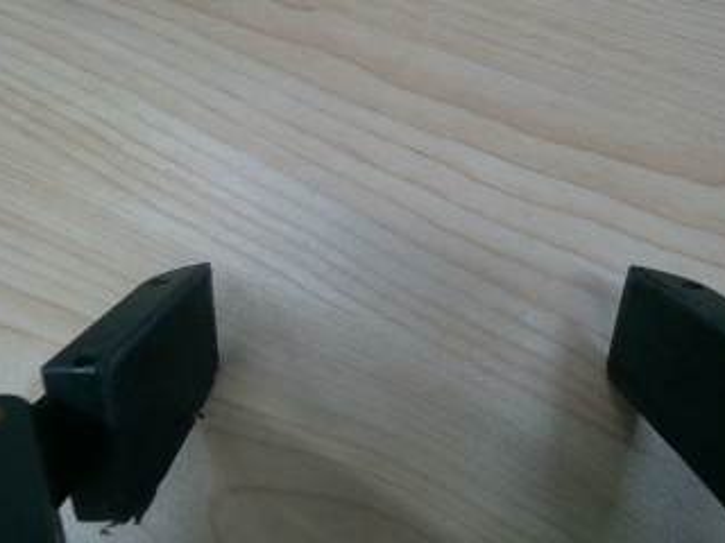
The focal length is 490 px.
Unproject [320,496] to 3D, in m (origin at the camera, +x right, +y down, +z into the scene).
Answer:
(-0.008, 0.042, 0.092)

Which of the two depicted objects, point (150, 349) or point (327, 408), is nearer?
point (150, 349)

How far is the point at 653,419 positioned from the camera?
78 mm

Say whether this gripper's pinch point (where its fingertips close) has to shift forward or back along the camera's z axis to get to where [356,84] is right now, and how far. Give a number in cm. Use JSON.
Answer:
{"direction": "forward", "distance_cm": 2.8}

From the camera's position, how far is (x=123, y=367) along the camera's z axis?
0.062 metres

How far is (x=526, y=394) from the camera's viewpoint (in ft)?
0.327

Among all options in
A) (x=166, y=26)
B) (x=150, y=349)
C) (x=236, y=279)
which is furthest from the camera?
(x=166, y=26)

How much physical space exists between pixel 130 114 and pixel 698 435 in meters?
0.147

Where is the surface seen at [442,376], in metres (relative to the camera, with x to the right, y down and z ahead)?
(0.017, 0.022, 0.102)

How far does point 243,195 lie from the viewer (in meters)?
0.123

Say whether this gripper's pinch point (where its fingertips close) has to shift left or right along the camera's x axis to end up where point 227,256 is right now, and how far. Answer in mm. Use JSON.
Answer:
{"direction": "left", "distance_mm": 41}

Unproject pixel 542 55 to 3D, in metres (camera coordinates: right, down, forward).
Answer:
(0.053, -0.064, 0.144)

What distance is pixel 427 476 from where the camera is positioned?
0.305 feet

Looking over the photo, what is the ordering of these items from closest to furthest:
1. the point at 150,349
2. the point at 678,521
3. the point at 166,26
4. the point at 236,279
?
the point at 150,349 < the point at 678,521 < the point at 236,279 < the point at 166,26

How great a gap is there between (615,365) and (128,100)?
14.1 cm

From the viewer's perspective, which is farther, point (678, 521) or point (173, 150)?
point (173, 150)

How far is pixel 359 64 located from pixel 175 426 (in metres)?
0.112

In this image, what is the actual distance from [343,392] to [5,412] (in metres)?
0.058

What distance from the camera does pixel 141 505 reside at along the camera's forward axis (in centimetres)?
6.7

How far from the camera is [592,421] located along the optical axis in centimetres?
9.7

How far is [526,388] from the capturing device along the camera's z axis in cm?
10.0

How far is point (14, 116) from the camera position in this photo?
0.448 feet

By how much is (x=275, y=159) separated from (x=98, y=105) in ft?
0.182

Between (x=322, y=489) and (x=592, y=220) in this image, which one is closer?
(x=322, y=489)

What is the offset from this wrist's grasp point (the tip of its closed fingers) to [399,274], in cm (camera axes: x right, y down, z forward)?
(-0.1, -0.6, 0.0)

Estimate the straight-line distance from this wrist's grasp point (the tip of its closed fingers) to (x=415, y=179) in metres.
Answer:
0.032

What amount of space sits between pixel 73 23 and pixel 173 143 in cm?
6.4
